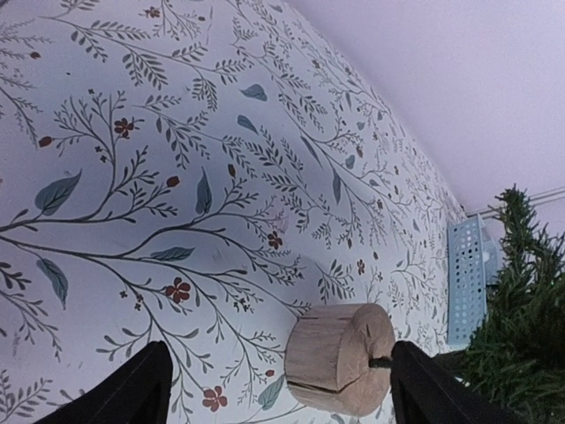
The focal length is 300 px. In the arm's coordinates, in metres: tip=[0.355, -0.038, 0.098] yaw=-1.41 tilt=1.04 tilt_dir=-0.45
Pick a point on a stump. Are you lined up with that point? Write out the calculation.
Stump: at (334, 340)
Where the gripper would land if lowered vertically: (169, 335)
Offset right in the picture: about 0.103 m
Offset up in the picture: about -0.004 m
Picture right, in the arm's axes = (cos(yaw), sin(yaw)) = (cos(-1.41), sin(-1.41)) = (0.160, -0.987)
Picture up, in the arm's axes = (-sin(yaw), cos(yaw)) = (0.987, 0.160)
Move = offset right * picture right + offset up * picture up = 0.103 * (0.160, -0.987) + (-0.004) * (0.987, 0.160) = (0.013, -0.102) m
Target = tip + move = (0.355, -0.038) + (0.013, -0.102) = (0.368, -0.140) m
Distance to move = sqrt(0.013^2 + (-0.102)^2) = 0.103 m
Lined up (within 0.02 m)? 0.103 >= 0.02, so no
